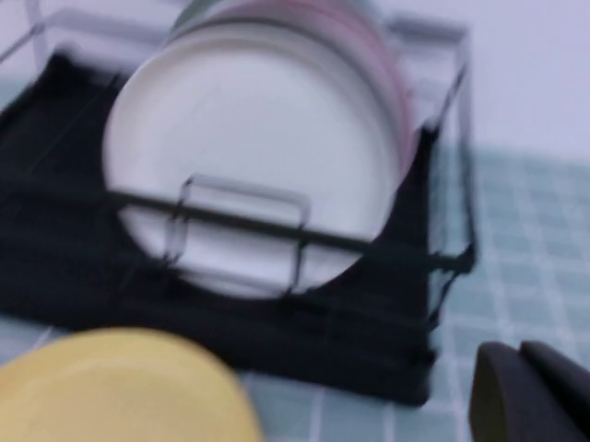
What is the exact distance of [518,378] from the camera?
9.5 cm

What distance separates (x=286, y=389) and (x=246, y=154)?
0.538 ft

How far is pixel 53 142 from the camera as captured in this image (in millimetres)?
524

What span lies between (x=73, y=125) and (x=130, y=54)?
0.396 feet

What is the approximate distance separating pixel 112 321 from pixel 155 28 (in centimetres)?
33.6

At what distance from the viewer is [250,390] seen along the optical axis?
0.38 m

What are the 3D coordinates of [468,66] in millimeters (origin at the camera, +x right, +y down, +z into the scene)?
(176, -157, 546)

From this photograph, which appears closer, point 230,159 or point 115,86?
point 230,159

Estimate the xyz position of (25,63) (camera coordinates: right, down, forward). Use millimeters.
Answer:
(-293, -183, 628)

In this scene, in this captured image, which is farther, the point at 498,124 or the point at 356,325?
the point at 498,124

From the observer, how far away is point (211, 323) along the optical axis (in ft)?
1.31

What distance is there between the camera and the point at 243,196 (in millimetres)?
392

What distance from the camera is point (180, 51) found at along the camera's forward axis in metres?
0.35

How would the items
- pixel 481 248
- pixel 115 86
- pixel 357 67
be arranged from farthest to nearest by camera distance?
pixel 115 86
pixel 481 248
pixel 357 67

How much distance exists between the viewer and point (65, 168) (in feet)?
1.65

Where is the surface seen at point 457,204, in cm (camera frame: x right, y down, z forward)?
(16.2, -2.2, 53.2)

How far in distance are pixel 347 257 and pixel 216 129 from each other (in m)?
0.13

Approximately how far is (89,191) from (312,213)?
0.15 metres

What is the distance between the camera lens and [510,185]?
563 mm

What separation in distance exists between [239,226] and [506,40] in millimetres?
364

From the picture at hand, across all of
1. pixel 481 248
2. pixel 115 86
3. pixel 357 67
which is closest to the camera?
pixel 357 67

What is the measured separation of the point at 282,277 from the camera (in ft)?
1.35
